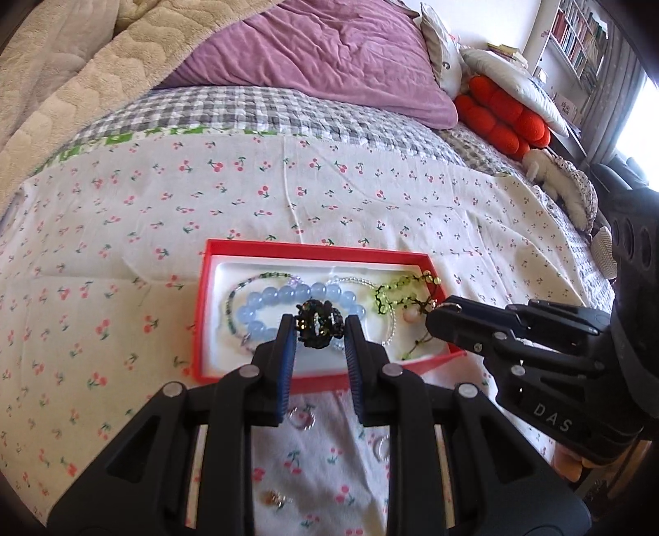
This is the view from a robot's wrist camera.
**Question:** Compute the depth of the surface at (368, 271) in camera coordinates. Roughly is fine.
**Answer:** 20 cm.

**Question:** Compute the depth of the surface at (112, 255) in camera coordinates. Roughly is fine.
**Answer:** 17 cm.

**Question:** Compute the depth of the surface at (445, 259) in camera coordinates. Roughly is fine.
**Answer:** 27 cm.

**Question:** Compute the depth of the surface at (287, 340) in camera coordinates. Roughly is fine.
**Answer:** 10 cm.

